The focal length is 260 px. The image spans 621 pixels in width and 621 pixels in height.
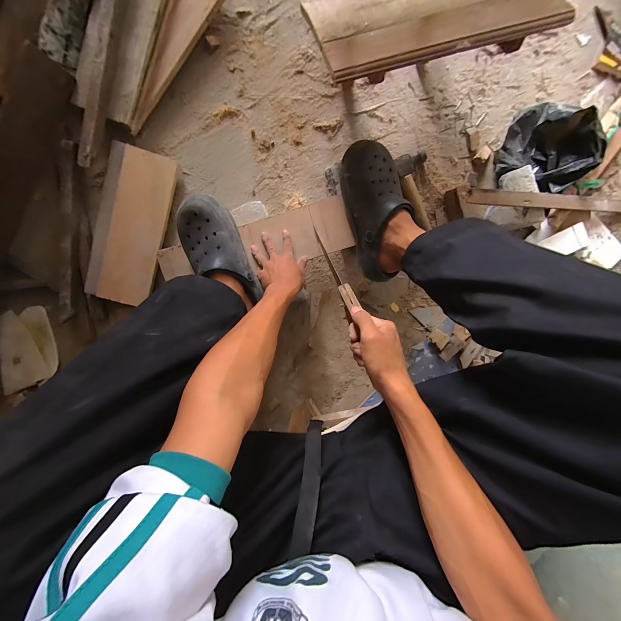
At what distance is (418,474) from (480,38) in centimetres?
59.2

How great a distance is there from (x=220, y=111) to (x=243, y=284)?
0.43 m

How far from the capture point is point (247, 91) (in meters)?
0.61

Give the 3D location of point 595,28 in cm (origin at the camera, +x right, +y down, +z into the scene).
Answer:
(64.1, -63.6, 59.3)

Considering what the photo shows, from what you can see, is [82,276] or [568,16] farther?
[82,276]

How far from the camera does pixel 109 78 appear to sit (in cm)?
54.4

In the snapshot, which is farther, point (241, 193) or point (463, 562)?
point (241, 193)

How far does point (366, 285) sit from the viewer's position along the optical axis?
2.226 ft

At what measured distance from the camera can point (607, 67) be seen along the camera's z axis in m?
0.60

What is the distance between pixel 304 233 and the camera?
0.58m

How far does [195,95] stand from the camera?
0.61m

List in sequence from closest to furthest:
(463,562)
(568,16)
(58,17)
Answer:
(463,562), (568,16), (58,17)

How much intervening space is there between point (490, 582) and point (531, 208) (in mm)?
679

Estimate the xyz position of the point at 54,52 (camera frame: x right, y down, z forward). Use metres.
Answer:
(-0.539, -0.544, 0.554)

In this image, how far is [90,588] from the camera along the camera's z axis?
0.14 m

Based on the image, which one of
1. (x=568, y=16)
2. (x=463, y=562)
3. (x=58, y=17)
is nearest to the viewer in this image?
(x=463, y=562)

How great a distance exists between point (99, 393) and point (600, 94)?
1111 millimetres

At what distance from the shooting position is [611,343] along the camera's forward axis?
0.23 m

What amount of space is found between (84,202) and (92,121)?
0.18 m

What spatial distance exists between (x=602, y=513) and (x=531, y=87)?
0.84 meters

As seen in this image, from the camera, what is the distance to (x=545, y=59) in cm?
60.6

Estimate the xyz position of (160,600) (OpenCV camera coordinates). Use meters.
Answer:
(-0.085, 0.164, 0.149)

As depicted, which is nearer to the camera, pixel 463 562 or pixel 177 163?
pixel 463 562
